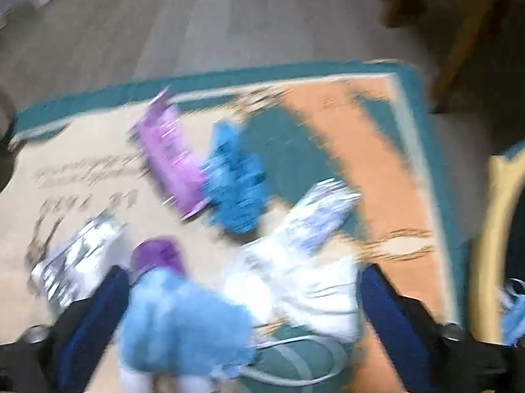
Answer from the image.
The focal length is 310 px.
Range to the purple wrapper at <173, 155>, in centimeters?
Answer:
approx. 24.2 centimeters
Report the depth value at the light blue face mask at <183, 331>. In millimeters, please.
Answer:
approx. 143 millimeters
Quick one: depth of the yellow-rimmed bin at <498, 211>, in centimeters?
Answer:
approx. 15.6 centimeters
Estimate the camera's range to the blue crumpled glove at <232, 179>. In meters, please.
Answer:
approx. 0.209 meters
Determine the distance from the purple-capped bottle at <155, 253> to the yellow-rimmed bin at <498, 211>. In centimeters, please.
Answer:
approx. 23.2 centimeters
